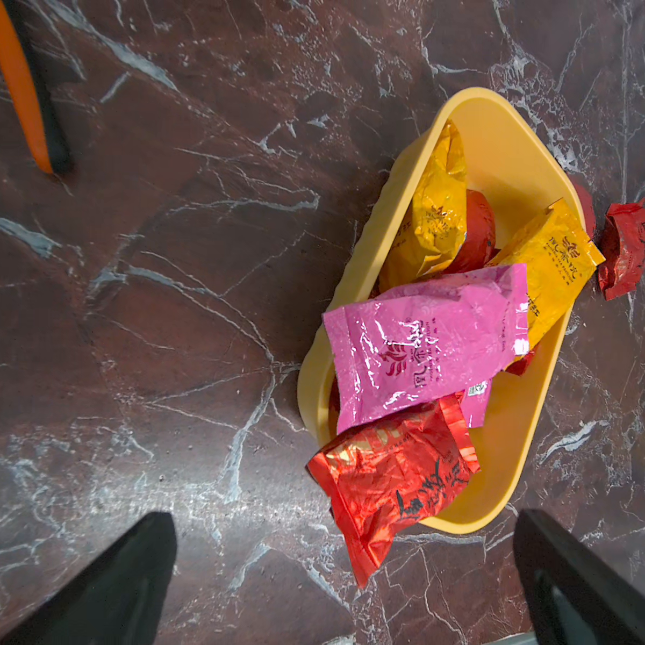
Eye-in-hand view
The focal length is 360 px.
Q: The yellow storage box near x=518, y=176 closer than 400 mm to the fingertips? Answer in JSON.
A: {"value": true}
Q: How far ahead, along the approach direction, is the red sachet near x=393, y=471 from the gripper fingers (millimeters)? Answer in JSON.
A: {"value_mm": 56}
Q: Estimate the distance between the fingertips and the pink sachet near x=425, y=341. I need it in millimeters. Answer in JSON.
A: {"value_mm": 93}
Q: How far apart sideways are the gripper tips and the red sachet near x=393, y=471, and in what direction (millimeters)? Answer in JSON. Positive means right.
A: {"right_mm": 22}
